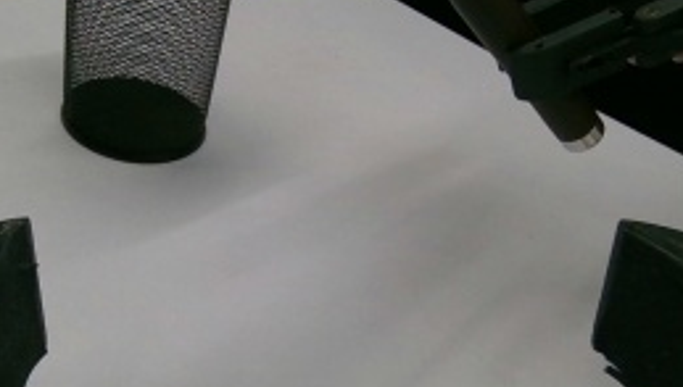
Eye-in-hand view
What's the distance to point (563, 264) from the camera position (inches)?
14.3 inches
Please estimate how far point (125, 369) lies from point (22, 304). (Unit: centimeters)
14.1 centimeters
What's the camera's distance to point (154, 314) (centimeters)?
23.1 centimeters
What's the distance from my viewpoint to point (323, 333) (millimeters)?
255 millimeters
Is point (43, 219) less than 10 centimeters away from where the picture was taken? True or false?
False
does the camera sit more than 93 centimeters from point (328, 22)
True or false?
False
